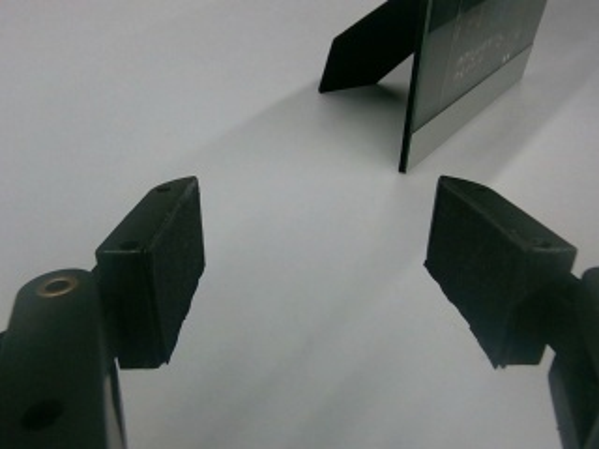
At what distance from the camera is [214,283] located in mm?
200

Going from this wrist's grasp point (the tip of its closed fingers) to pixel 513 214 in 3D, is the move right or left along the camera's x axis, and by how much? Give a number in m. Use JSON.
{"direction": "right", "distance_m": 0.042}

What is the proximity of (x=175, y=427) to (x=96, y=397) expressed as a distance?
12.7 centimetres

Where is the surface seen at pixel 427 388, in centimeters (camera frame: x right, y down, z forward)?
(5.7, 7.3, 18.0)

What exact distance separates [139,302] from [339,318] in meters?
0.133

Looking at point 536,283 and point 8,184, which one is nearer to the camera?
point 536,283

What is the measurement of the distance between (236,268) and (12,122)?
18.0cm

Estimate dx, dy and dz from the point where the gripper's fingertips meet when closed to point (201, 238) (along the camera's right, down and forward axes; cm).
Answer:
(-2.9, 0.8, 0.1)

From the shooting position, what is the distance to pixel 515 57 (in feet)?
0.980

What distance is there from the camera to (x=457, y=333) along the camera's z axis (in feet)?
0.646

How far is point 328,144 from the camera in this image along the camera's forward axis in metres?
0.265

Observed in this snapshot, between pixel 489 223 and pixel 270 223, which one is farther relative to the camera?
pixel 270 223

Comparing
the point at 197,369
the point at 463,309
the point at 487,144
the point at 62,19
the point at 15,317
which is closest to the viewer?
the point at 15,317

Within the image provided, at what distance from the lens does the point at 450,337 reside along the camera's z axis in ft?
0.640

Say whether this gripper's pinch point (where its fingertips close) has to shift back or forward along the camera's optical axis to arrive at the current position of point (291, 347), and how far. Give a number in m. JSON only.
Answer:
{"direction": "forward", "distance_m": 0.078}

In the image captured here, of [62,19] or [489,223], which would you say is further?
[62,19]

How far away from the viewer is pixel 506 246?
0.258 feet

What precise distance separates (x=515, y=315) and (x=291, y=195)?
0.557 feet

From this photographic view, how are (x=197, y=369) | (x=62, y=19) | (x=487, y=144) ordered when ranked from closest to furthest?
(x=197, y=369)
(x=487, y=144)
(x=62, y=19)

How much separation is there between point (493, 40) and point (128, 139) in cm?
23.9

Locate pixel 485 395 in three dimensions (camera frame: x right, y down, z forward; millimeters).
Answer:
(83, 76, 181)

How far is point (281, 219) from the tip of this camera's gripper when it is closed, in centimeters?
11.9

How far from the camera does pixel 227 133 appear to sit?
0.862 feet

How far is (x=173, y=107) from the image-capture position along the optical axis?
274 mm

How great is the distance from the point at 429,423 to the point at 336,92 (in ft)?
0.730

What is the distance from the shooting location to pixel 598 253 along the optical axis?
0.234 metres

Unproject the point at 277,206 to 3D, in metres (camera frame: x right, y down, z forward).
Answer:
(-0.012, -0.010, 0.231)
